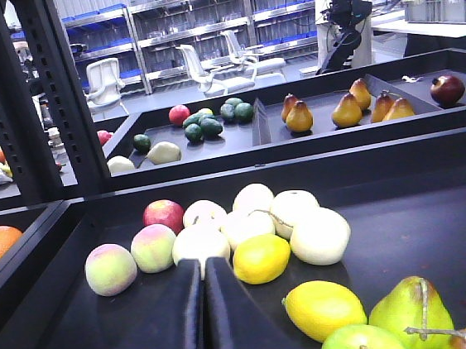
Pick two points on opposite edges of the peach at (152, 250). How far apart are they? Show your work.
True size ≈ 7.8 cm
Endpoints: (150, 272), (155, 224)
Size in the image = √((155 - 150)² + (272 - 224)²) = 48 px
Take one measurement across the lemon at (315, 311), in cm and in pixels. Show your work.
True size ≈ 7.3 cm
Endpoints: (292, 321), (355, 294)
Size in the image = √((355 - 292)² + (321 - 294)²) = 69 px
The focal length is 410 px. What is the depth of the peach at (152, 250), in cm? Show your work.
Distance from the camera = focal length × true size / size in the image = 410 × 7.8 / 48 = 66.6 cm
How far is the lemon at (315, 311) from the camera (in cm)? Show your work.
Distance from the camera = focal length × true size / size in the image = 410 × 7.3 / 69 = 43.4 cm
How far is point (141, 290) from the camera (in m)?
0.625
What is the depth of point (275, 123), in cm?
130.4
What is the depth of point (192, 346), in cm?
7.5
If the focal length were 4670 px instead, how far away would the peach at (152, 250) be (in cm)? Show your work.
Distance from the camera = focal length × true size / size in the image = 4670 × 7.8 / 48 = 758.9 cm
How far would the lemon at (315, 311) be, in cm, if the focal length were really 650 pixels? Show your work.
Distance from the camera = focal length × true size / size in the image = 650 × 7.3 / 69 = 68.8 cm
